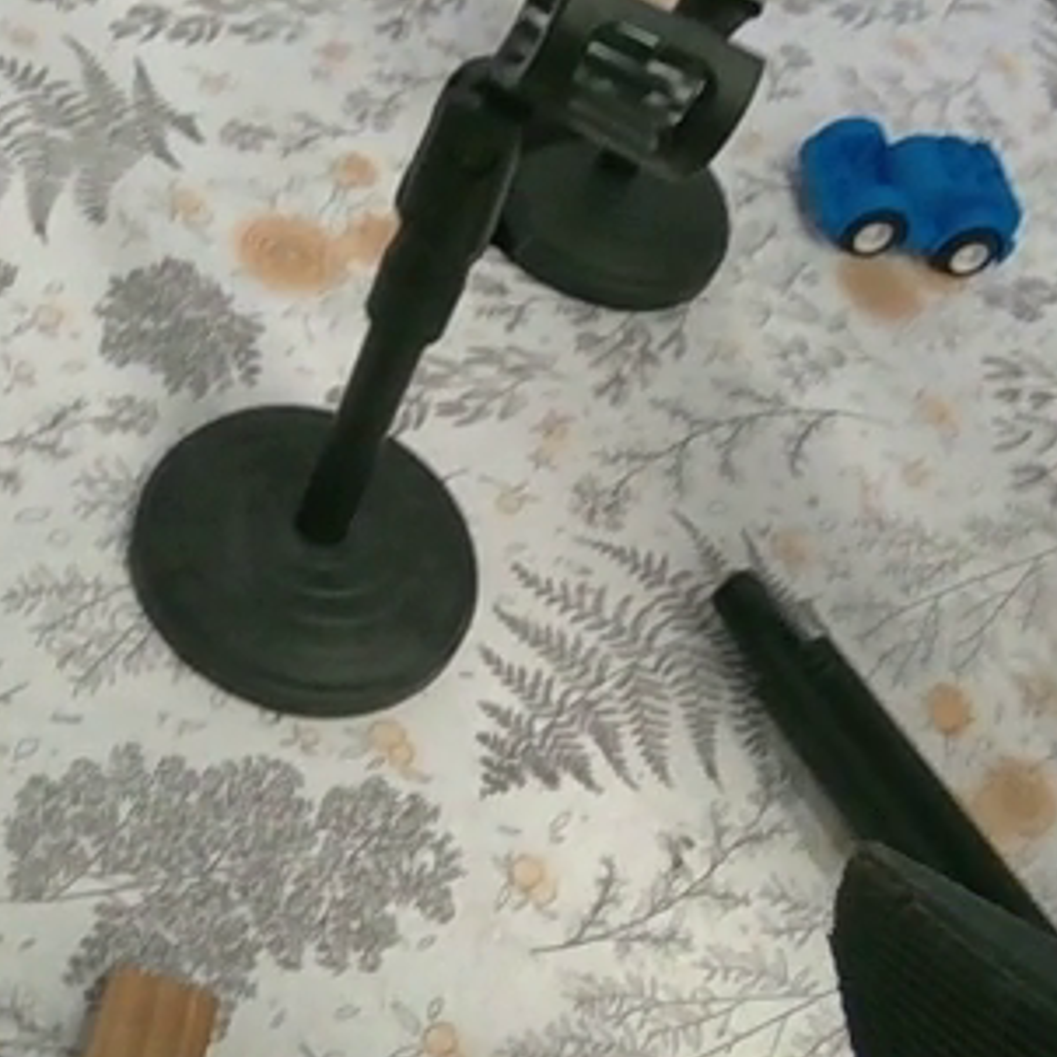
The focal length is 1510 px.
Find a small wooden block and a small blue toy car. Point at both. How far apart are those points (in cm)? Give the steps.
Small wooden block: pixel (148, 1037), depth ≈ 38.4 cm
Small blue toy car: pixel (911, 197), depth ≈ 64.0 cm
Offset across the image ≈ 40.8 cm
Depth offset = 64.0 - 38.4 = 25.6 cm
Straight-line distance = √(offset across the image² + depth offset²) = √(40.8² + 25.6²) = 48.2 cm
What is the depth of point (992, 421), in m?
0.62
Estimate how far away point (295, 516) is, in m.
0.47
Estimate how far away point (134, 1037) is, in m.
0.38
